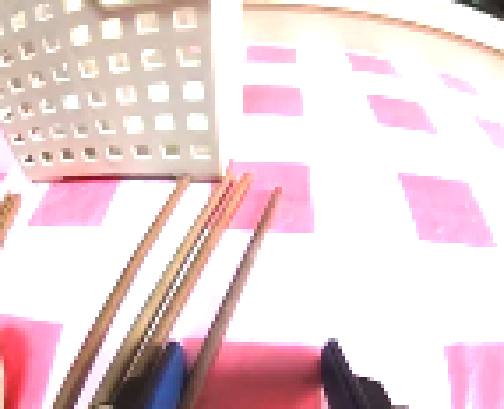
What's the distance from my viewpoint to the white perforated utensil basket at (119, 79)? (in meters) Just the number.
0.146
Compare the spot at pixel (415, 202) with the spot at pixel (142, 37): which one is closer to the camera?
spot at pixel (142, 37)
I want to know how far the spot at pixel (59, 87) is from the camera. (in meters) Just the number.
0.149
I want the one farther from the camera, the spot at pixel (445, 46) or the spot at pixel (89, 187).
spot at pixel (445, 46)
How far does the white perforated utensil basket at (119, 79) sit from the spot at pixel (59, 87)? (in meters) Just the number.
0.036
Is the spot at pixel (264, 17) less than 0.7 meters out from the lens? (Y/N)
Y
